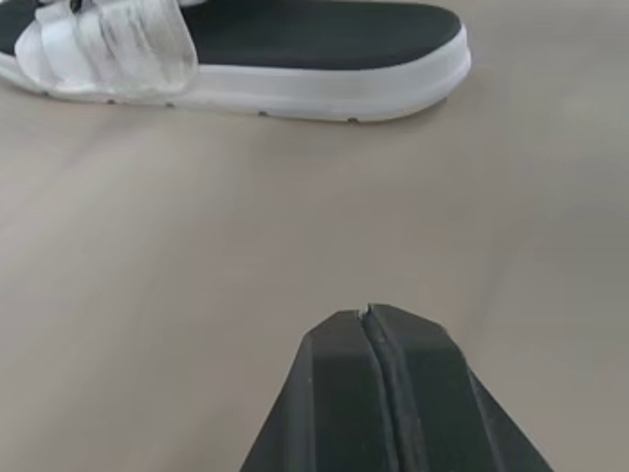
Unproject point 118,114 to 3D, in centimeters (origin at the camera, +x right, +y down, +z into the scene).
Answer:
(-9.8, -6.1, 36.1)

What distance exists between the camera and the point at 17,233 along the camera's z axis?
0.272 metres

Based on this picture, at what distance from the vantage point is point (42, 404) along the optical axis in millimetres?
190

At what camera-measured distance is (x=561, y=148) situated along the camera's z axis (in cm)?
28.2

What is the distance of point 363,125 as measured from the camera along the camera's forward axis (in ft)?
1.046

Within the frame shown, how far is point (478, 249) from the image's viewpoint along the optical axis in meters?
0.231

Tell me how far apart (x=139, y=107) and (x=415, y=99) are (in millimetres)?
146

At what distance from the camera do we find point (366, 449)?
6.2cm

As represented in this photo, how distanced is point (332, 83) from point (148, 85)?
8.6 cm

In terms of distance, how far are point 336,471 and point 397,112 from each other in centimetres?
25.5

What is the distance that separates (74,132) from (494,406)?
320mm

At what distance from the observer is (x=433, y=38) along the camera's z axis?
0.997ft

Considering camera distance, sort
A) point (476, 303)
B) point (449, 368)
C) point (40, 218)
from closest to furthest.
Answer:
point (449, 368) → point (476, 303) → point (40, 218)

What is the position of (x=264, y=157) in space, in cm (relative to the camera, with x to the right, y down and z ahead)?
(-2.1, -3.3, 30.4)

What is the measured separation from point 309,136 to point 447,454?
264 mm

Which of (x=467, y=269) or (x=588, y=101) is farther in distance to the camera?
(x=588, y=101)

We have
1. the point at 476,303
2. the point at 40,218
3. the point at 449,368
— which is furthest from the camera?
the point at 40,218

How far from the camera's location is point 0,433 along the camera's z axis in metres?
0.182

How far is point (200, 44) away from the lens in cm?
31.8

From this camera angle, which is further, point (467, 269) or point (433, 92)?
point (433, 92)

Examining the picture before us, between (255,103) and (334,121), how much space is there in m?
0.037

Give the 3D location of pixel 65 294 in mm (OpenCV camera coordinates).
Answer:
(-82, 19, 234)

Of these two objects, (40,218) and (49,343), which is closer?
(49,343)
